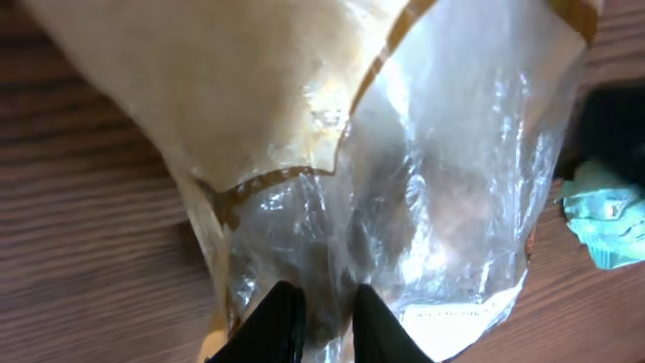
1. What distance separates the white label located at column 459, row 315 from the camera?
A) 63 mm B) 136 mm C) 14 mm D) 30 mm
B
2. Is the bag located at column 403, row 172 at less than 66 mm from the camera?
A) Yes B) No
B
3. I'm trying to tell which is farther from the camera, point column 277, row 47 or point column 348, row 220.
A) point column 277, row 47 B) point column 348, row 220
B
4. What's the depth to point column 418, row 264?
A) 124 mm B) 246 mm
A
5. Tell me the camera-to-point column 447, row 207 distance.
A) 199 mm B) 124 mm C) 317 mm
B
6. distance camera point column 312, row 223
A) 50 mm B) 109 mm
B
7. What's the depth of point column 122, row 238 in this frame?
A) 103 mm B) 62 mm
A
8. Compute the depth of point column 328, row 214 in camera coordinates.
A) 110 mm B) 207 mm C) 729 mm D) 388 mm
A
